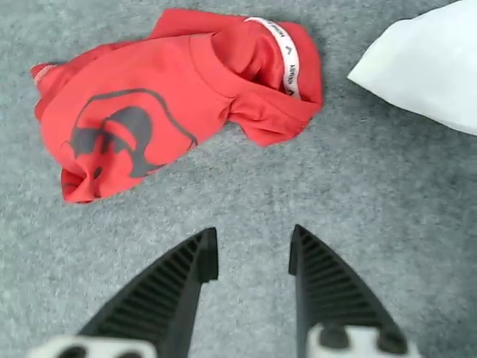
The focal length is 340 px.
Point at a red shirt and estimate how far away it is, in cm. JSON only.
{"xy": [124, 108], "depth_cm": 24.4}
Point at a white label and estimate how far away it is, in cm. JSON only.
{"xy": [285, 42], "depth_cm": 22.3}
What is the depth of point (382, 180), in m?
0.258
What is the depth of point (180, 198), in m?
0.292
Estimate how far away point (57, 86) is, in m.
0.290
